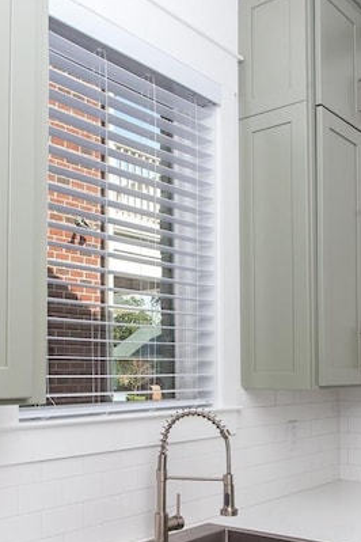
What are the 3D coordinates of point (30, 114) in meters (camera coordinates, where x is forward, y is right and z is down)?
(1.42, -0.30, -0.31)

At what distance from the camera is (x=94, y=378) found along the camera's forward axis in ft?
6.76

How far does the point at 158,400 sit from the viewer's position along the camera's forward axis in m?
2.29

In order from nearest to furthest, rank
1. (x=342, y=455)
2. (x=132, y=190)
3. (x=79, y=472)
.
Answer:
(x=79, y=472) → (x=132, y=190) → (x=342, y=455)

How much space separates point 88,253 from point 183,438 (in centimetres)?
68

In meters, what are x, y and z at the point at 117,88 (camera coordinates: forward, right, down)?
(2.29, -0.20, -0.58)

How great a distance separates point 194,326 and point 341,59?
117cm

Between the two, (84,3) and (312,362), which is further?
(312,362)

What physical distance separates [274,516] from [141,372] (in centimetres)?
68

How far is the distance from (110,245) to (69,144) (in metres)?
0.33

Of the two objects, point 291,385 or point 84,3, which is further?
point 291,385

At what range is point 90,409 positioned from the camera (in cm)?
201

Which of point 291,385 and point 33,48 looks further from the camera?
point 291,385

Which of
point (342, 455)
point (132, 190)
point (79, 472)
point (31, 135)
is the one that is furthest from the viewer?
point (342, 455)

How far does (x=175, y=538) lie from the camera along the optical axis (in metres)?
2.02

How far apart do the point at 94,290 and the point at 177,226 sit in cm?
51

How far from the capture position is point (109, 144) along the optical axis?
221 cm

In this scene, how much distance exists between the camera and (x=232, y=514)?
179 centimetres

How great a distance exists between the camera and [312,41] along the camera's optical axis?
256 centimetres

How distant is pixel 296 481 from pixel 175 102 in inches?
61.5

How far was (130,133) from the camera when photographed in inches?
90.8

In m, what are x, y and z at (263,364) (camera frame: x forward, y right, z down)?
(2.52, 0.31, 0.35)

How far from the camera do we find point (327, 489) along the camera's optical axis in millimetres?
2843
